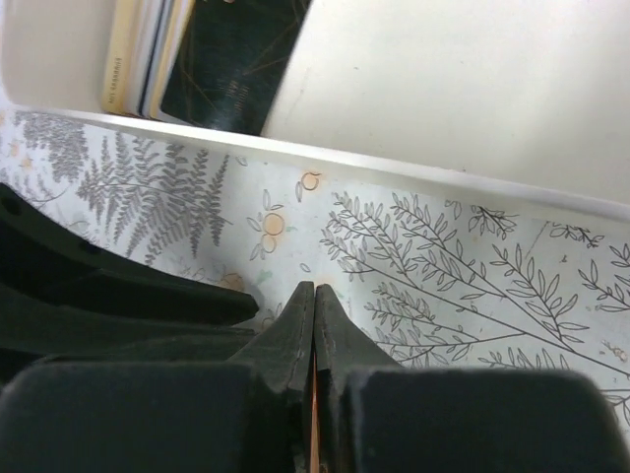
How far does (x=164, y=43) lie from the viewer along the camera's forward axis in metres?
0.213

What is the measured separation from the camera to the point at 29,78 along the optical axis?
0.672ft

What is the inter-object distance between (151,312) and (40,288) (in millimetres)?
45

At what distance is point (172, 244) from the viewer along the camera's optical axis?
0.832 feet

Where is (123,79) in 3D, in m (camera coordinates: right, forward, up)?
(-0.105, 0.233, 0.086)

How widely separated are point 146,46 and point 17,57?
2.31 inches

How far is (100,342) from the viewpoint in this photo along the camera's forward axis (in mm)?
152

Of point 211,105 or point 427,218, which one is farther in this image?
point 211,105

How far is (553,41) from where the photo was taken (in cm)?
14.2

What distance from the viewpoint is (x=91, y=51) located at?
232mm

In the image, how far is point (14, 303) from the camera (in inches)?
5.38

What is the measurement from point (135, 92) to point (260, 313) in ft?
0.442

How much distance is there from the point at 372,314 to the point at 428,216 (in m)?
0.048

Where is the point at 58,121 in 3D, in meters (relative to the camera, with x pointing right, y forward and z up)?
(-0.202, 0.335, 0.090)

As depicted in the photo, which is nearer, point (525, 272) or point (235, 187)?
point (525, 272)

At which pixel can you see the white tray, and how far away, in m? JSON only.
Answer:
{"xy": [486, 90], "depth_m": 0.154}

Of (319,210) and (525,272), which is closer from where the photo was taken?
(525,272)

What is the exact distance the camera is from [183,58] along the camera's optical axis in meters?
0.207
